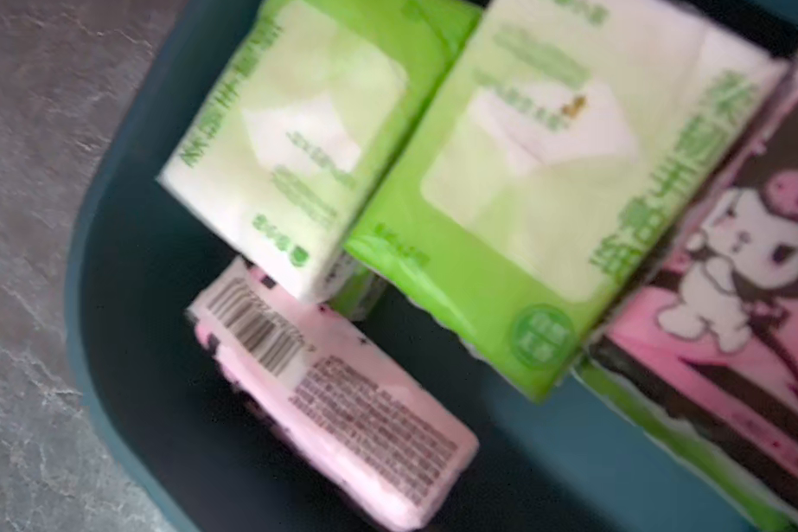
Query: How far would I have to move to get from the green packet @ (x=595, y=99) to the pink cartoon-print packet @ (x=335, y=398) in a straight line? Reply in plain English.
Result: Straight-line distance, the green packet @ (x=595, y=99) to the pink cartoon-print packet @ (x=335, y=398): 8.0cm.
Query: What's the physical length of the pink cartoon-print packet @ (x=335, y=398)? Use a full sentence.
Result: Lengthwise, the pink cartoon-print packet @ (x=335, y=398) comes in at around 7.3cm.
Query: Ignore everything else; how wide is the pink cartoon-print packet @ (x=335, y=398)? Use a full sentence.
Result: In reality, the pink cartoon-print packet @ (x=335, y=398) is 3.0cm wide.
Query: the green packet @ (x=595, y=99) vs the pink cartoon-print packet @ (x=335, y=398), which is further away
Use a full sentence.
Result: From the camera's viewpoint, the farther of the green packet @ (x=595, y=99) and the pink cartoon-print packet @ (x=335, y=398) is the pink cartoon-print packet.
